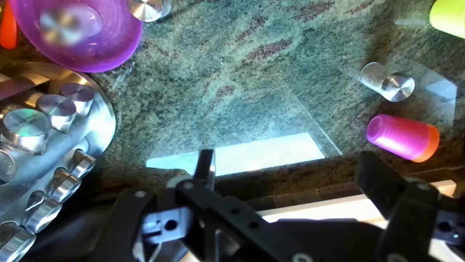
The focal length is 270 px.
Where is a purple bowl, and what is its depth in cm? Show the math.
Location: (94, 57)
Endpoints: (26, 36), (140, 36)
Size in pixels = 140 - 26 = 114 px
Real size ≈ 17.2 cm
Depth = focal length · real size / size in pixels = 270 · 17.2 / 114 = 40.7 cm
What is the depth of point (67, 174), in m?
0.385
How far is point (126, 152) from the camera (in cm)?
53.3
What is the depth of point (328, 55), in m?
0.472
